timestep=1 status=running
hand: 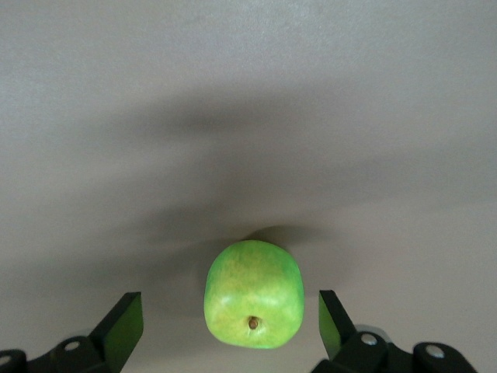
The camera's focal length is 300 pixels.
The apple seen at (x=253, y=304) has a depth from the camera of 21.4 cm.
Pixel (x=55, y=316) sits 30.5 cm from the camera.
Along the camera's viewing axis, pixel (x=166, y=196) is 24.7 cm out.
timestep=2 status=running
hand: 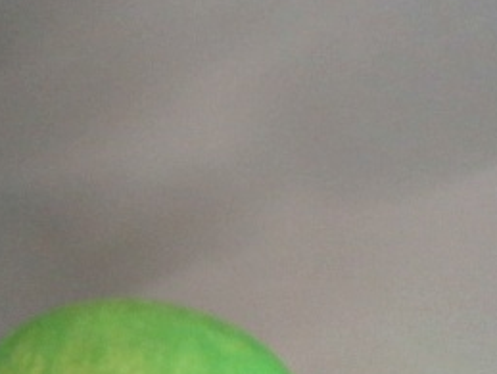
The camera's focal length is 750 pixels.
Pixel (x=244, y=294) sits 30.2 cm from the camera.
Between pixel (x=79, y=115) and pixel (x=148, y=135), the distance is 2.4 cm.
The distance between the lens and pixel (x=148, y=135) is 25.2 cm.
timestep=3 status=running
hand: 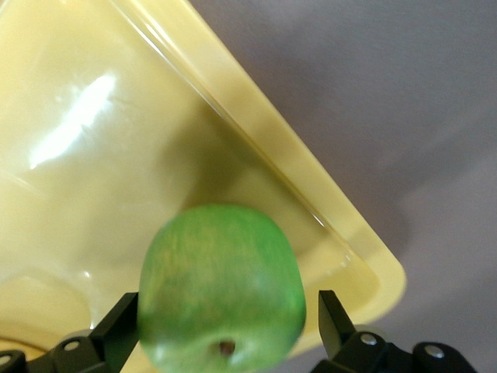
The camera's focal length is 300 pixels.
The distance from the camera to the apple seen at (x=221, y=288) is 11.6 cm.
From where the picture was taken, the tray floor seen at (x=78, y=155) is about 14.7 cm away.
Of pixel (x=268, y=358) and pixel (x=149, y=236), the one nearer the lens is pixel (x=268, y=358).
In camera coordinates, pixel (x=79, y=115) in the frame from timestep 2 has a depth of 24.4 cm.
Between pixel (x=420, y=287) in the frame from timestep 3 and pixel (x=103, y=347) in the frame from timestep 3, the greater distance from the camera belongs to pixel (x=420, y=287) in the frame from timestep 3.
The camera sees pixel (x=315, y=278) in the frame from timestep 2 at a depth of 30.3 cm.
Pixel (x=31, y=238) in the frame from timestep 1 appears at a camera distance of 26.6 cm.
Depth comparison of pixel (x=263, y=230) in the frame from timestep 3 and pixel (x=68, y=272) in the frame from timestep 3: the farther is pixel (x=68, y=272) in the frame from timestep 3.
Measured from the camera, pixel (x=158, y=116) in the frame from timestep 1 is 22.0 cm away.
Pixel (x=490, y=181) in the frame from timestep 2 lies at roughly 28.8 cm from the camera.
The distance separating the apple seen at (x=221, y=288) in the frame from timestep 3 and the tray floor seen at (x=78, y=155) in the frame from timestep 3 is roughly 9.6 cm.
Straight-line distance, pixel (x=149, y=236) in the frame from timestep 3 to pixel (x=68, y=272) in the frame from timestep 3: 6.6 cm.
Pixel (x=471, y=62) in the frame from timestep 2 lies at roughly 25.7 cm from the camera.
